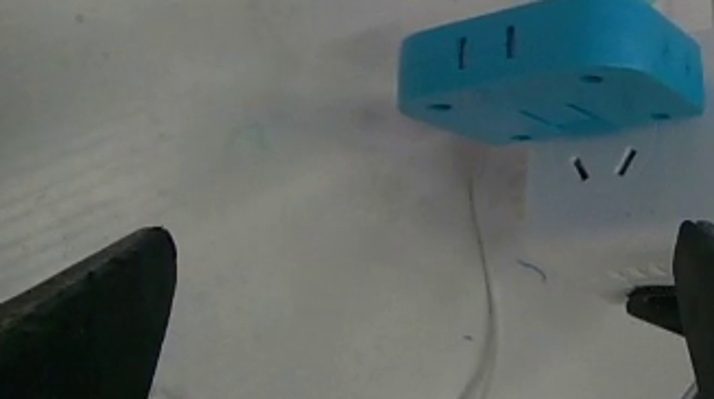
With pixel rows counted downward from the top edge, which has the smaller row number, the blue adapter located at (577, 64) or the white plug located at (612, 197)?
the blue adapter
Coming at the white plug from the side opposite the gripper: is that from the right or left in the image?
right
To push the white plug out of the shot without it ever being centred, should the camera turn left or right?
left
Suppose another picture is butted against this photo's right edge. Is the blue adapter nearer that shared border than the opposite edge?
yes
